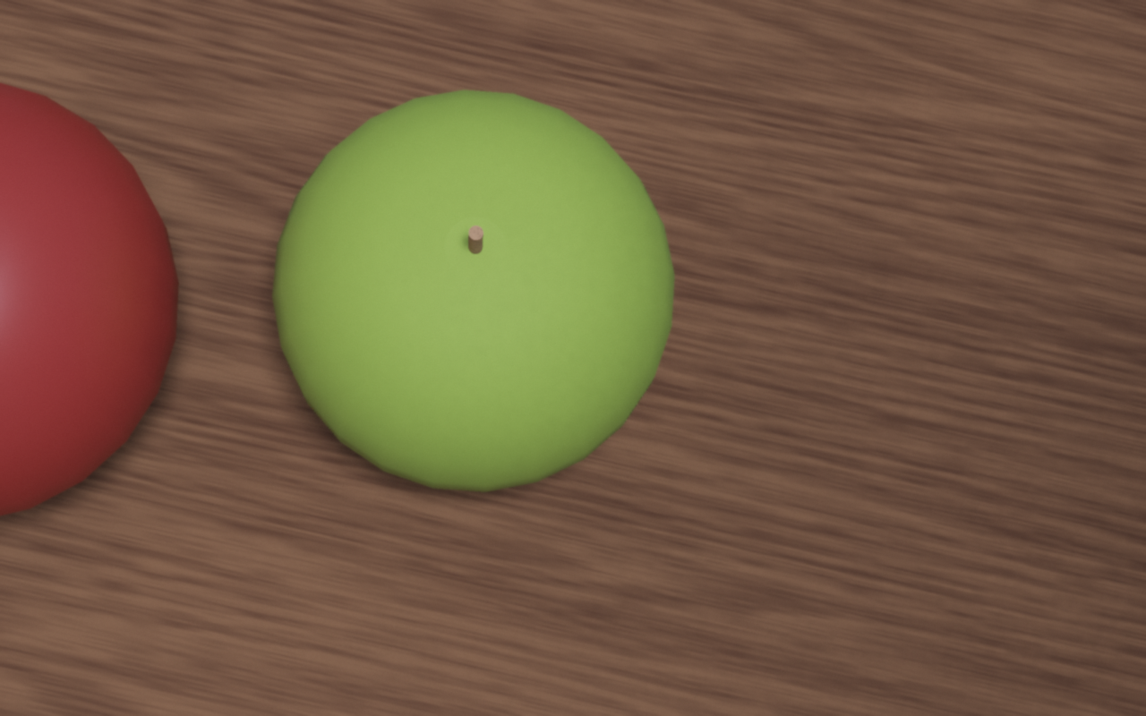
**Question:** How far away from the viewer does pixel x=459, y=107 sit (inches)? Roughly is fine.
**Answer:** 16 inches

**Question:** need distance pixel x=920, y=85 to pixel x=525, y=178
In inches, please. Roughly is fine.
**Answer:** 5 inches

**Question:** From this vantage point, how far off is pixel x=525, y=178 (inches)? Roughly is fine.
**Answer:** 15 inches

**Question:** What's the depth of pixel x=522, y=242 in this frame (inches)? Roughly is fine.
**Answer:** 15 inches

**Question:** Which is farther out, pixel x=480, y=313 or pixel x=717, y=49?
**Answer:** Pixel x=717, y=49

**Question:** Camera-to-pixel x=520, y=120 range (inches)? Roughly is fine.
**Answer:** 16 inches

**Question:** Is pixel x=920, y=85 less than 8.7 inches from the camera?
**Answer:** No

